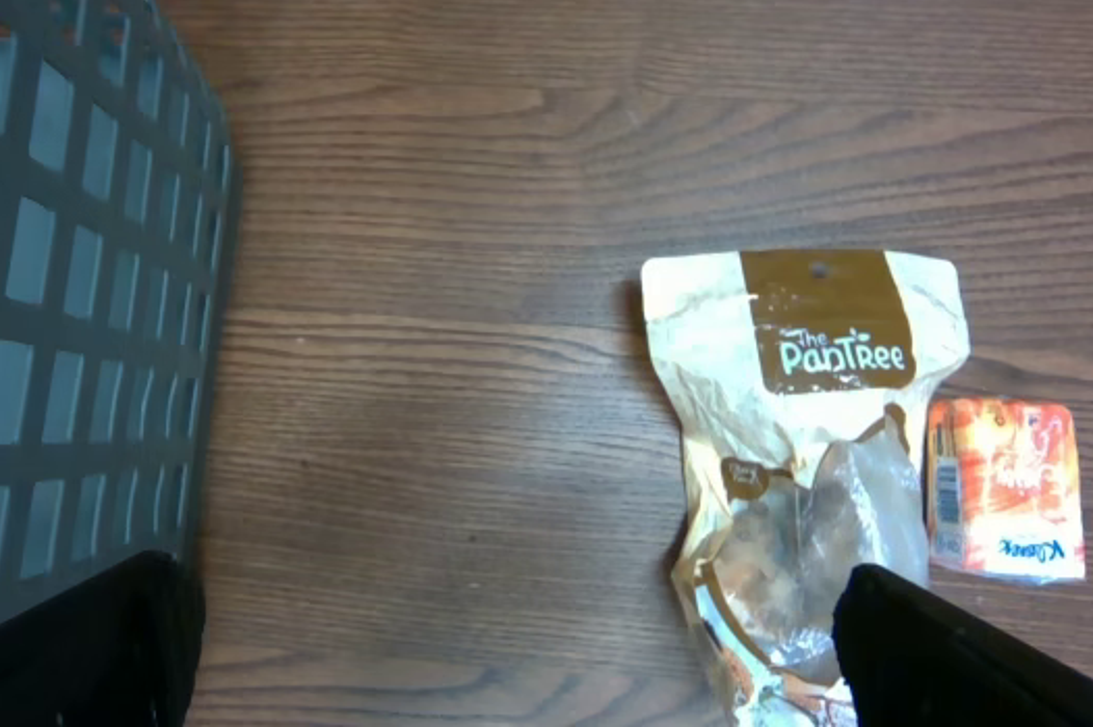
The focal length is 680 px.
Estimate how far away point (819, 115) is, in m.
0.341
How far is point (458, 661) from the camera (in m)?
0.314
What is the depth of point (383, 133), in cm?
34.6
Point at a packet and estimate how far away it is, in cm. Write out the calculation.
Location: (1004, 491)
Edge pixels: (1005, 401), (1005, 576)
Size in the image = 576 - 401 = 175 px
Actual size ≈ 7.5 cm
Depth = focal length · actual size / size in the image = 680 · 7.5 / 175 = 29.1 cm
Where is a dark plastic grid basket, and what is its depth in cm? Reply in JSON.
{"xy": [44, 177], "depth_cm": 17.6}
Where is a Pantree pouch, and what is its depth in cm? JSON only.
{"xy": [807, 341], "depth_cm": 28.1}
